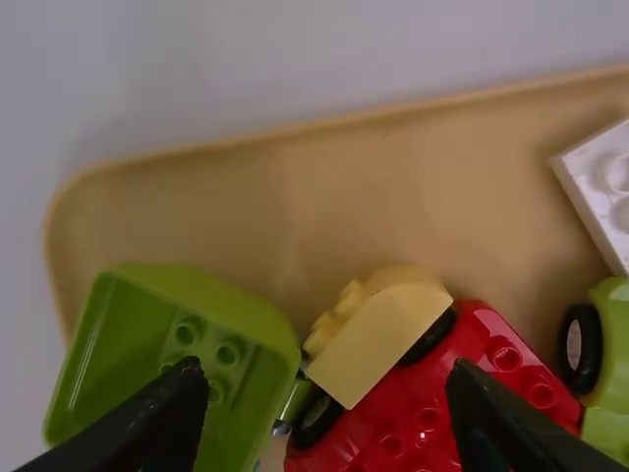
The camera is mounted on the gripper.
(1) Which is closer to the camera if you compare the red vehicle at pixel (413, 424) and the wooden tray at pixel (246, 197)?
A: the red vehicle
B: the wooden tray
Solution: A
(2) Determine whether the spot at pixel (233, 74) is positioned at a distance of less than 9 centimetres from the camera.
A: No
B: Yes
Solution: A
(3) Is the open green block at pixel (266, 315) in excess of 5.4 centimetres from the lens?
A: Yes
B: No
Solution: A
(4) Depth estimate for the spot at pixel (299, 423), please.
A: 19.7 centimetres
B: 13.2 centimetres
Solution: B
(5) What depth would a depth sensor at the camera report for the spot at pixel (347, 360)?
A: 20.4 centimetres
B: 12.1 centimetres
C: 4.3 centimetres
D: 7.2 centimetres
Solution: B
